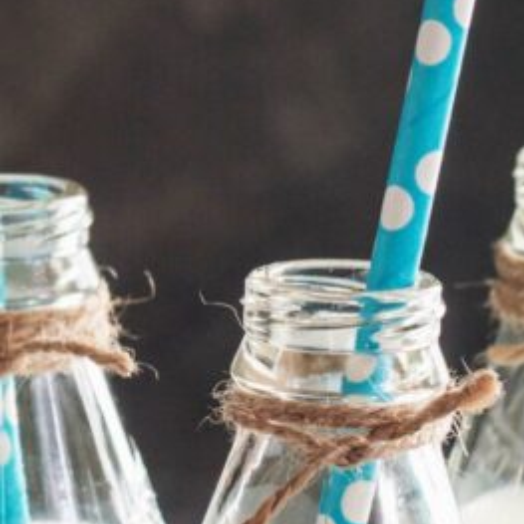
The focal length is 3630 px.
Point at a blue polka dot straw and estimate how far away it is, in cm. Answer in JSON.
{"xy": [383, 277], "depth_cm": 58.8}
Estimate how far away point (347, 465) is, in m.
0.588
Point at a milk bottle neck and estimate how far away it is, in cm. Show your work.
Pixel: (339, 333)
Edges: (244, 323), (437, 345)
Apparent size = √((437 − 244)² + (345 − 323)²) = 194 px
Physical size ≈ 3.2 cm
Depth = focal length × physical size / apparent size = 3630 × 3.2 / 194 = 59.9 cm
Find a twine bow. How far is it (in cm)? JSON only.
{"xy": [337, 441], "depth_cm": 58.6}
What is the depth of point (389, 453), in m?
0.591
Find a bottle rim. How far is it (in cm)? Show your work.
Pixel: (335, 293)
Edges: (244, 287), (443, 303)
Apparent size = √((443 − 244)² + (303 − 287)²) = 200 px
Physical size ≈ 3.2 cm
Depth = focal length × physical size / apparent size = 3630 × 3.2 / 200 = 58.1 cm
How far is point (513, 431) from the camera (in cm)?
70.7
